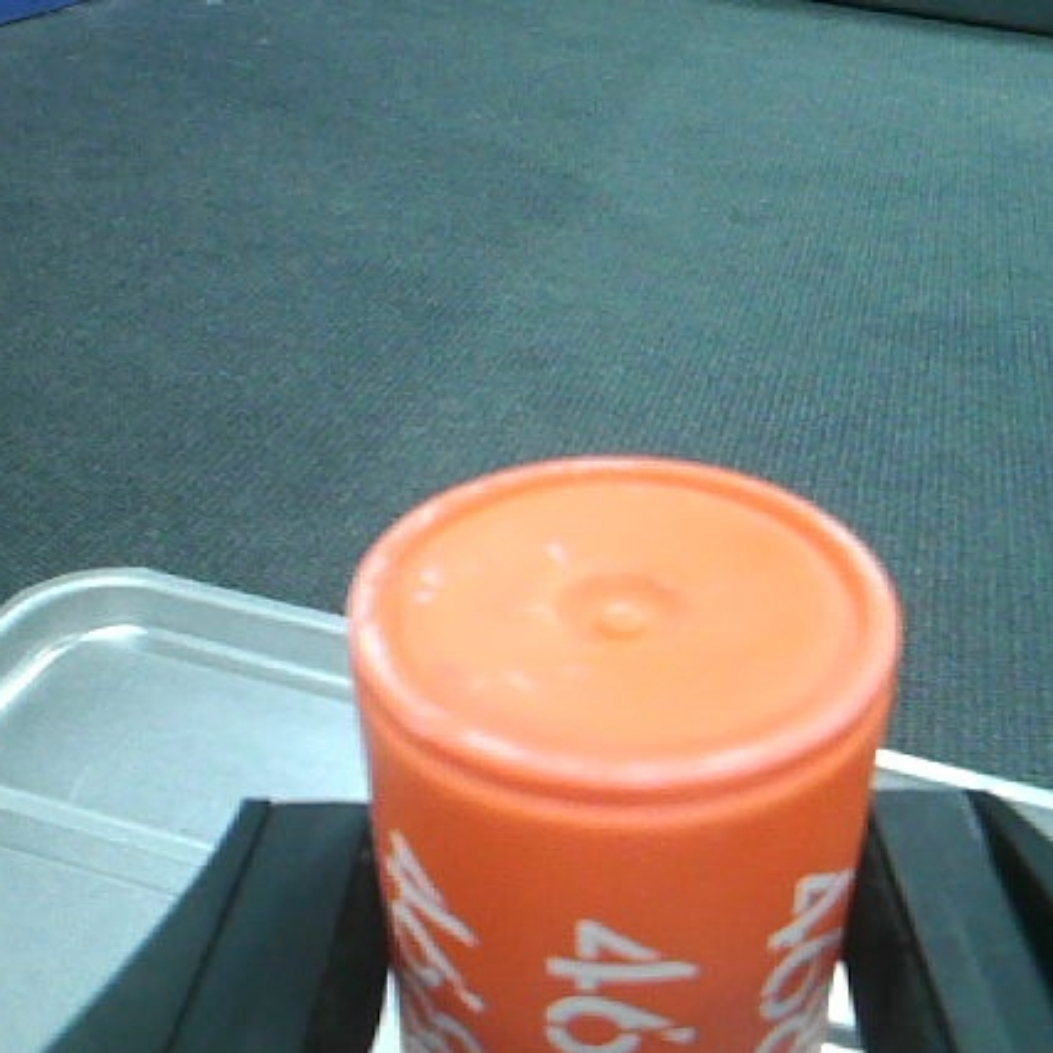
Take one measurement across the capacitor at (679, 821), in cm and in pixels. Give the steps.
Actual size ≈ 3.7 cm
Edge pixels: (373, 821), (866, 821)
Size in the image = 866 − 373 = 493 px
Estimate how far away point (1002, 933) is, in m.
0.091
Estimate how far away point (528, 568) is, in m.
0.097
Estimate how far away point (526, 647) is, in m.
0.089
